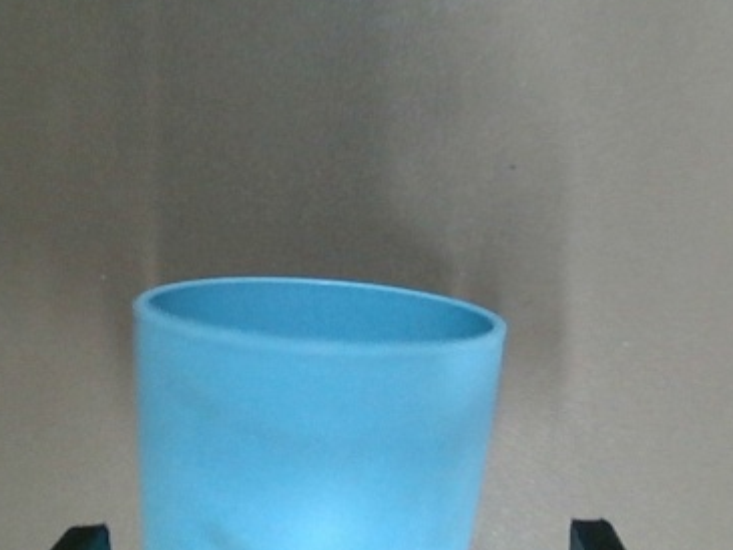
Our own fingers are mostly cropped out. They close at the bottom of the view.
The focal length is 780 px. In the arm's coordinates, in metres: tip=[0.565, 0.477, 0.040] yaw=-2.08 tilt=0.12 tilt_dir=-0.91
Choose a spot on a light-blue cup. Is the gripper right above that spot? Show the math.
Light-blue cup: pixel (316, 410)
Going straight down, the gripper lands at: (343, 544)
Offset right in the picture ≈ -0.004 m
Offset up in the picture ≈ 0.032 m
Picture right, in the arm's axes = (cos(yaw), sin(yaw)) = (cos(-2.08), sin(-2.08)) = (-0.487, -0.873)
Picture up, in the arm's axes = (-sin(yaw), cos(yaw)) = (0.873, -0.487)
Move = offset right × picture right + offset up × picture up = -0.004 × (-0.487, -0.873) + 0.032 × (0.873, -0.487) = (0.030, -0.012) m
New position = tip + move = (0.565, 0.477) + (0.030, -0.012) = (0.595, 0.465) m
Distance to move = √(0.030² + (-0.012)²) = 0.032 m
Lined up (within 0.02 m)? 0.032 ≥ 0.02, so no
